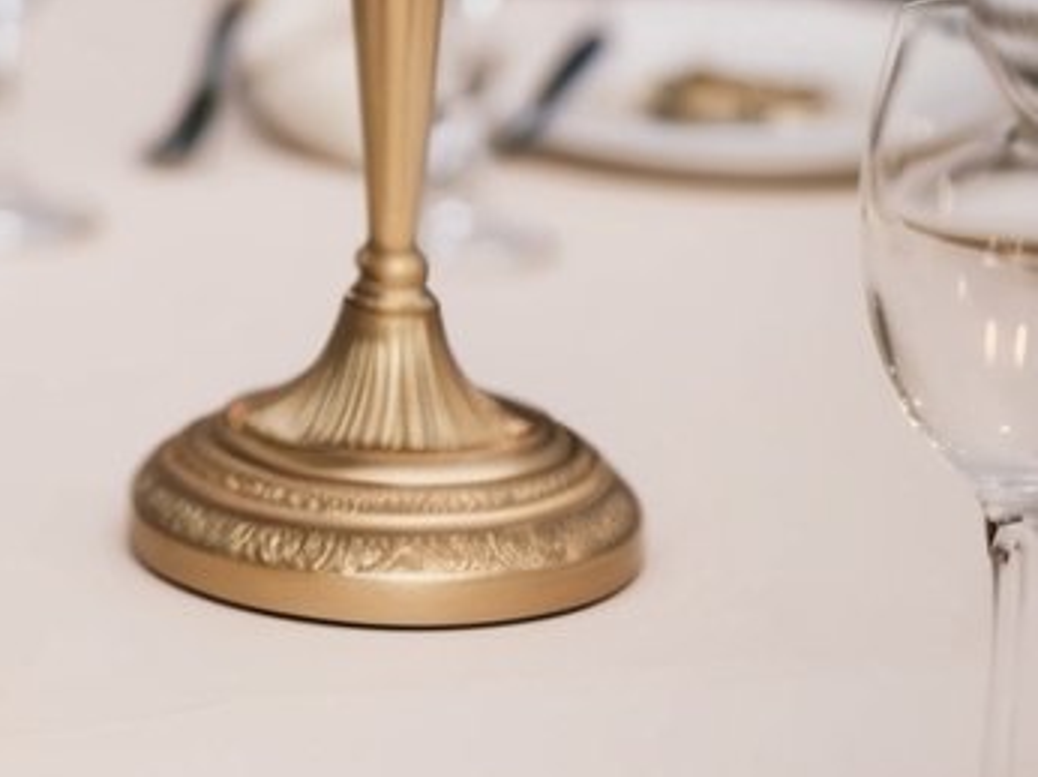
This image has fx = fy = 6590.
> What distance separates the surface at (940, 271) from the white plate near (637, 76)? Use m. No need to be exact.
0.5 m.
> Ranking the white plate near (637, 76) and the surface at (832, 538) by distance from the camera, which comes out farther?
The white plate near (637, 76).
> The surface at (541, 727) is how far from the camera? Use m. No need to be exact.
1.4 m.
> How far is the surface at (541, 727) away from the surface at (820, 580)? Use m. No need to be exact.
0.1 m.
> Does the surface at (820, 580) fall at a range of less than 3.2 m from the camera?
Yes.
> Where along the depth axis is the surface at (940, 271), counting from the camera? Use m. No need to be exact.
1.3 m.
